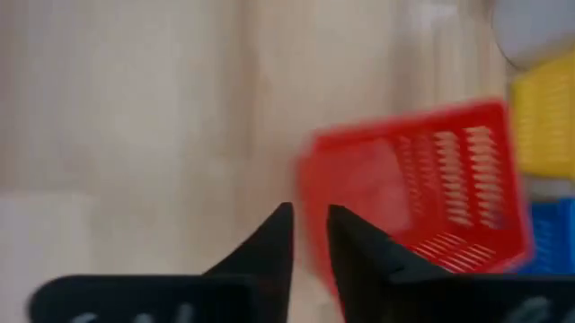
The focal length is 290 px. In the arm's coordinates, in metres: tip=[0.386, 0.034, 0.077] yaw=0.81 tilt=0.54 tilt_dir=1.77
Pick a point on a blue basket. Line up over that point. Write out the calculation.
Blue basket: at (552, 213)
Spot straight below the gripper: (259, 201)
Gap right in the image ~ 0.230 m
Gap up in the image ~ -0.012 m
Image right, in the arm's axes = (cos(yaw), sin(yaw)) = (cos(0.81), sin(0.81)) = (0.689, 0.724)
Image up, in the arm's axes = (-sin(yaw), cos(yaw)) = (-0.724, 0.689)
Move = gap right * image right + gap up * image up = 0.230 * (0.689, 0.724) + (-0.012) * (-0.724, 0.689) = (0.167, 0.158) m
New position = tip + move = (0.386, 0.034) + (0.167, 0.158) = (0.553, 0.192) m
Distance to move = sqrt(0.167**2 + 0.158**2) = 0.230 m
Lined up to begin with (within 0.02 m)? 0.230 >= 0.02, so no
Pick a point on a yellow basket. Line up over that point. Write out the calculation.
Yellow basket: at (544, 88)
Spot straight below the gripper: (259, 201)
Gap right in the image ~ 0.251 m
Gap up in the image ~ 0.096 m
Image right, in the arm's axes = (cos(yaw), sin(yaw)) = (cos(0.81), sin(0.81)) = (0.689, 0.724)
Image up, in the arm's axes = (-sin(yaw), cos(yaw)) = (-0.724, 0.689)
Move = gap right * image right + gap up * image up = 0.251 * (0.689, 0.724) + 0.096 * (-0.724, 0.689) = (0.103, 0.248) m
New position = tip + move = (0.386, 0.034) + (0.103, 0.248) = (0.489, 0.282) m
Distance to move = sqrt(0.103**2 + 0.248**2) = 0.269 m
Lined up to begin with (within 0.02 m)? 0.269 >= 0.02, so no
